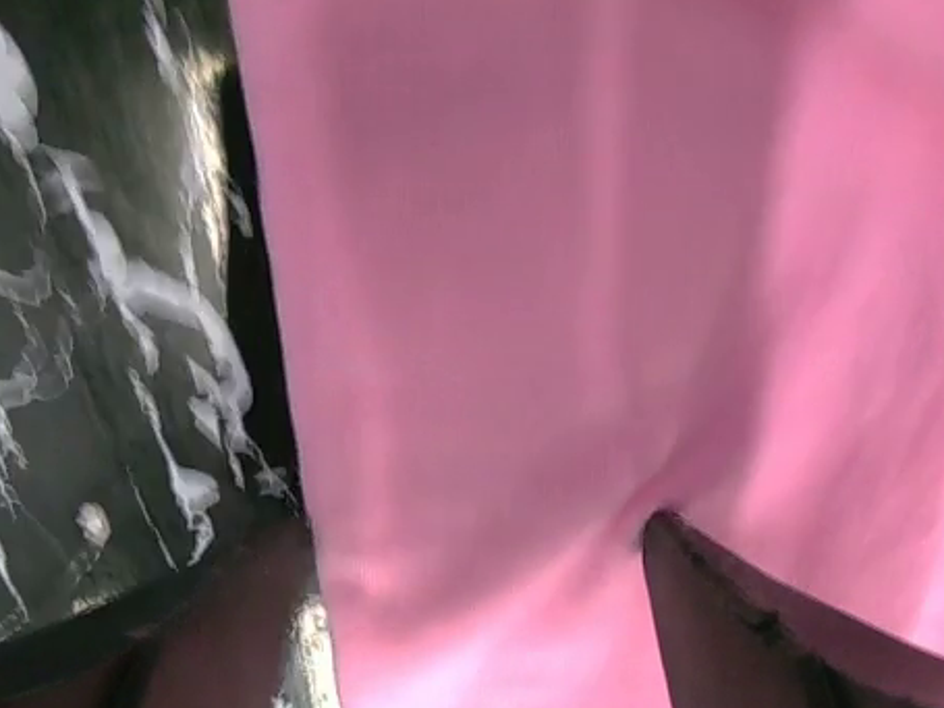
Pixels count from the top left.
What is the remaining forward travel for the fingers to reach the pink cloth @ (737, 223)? Around 20 mm forward.
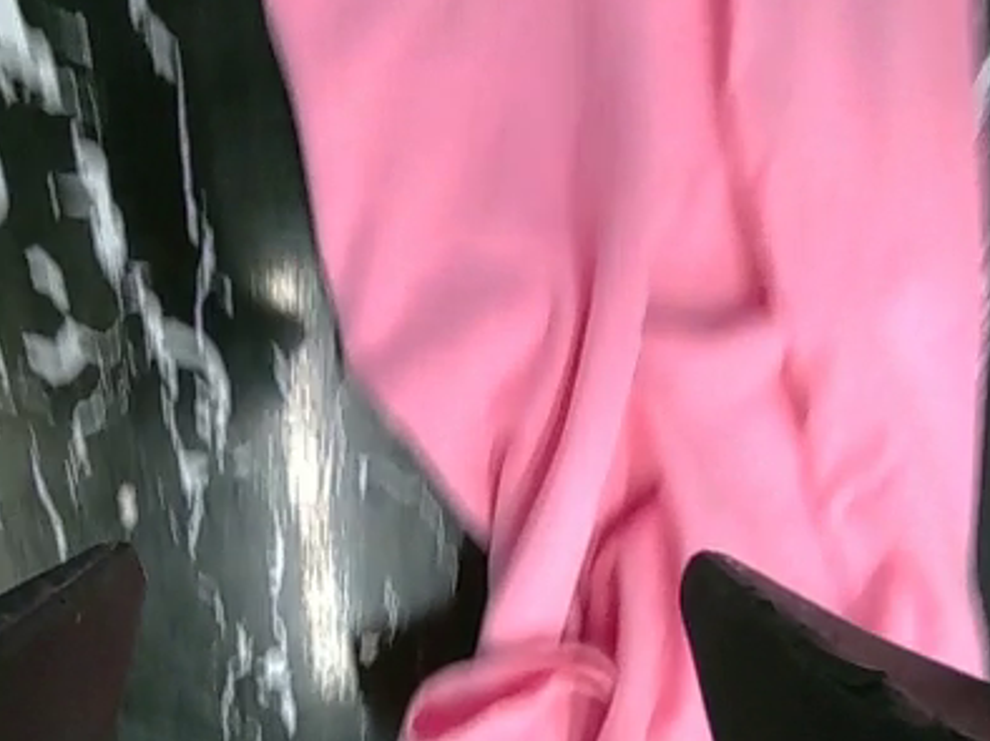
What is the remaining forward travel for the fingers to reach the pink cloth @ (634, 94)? Around 189 mm forward.
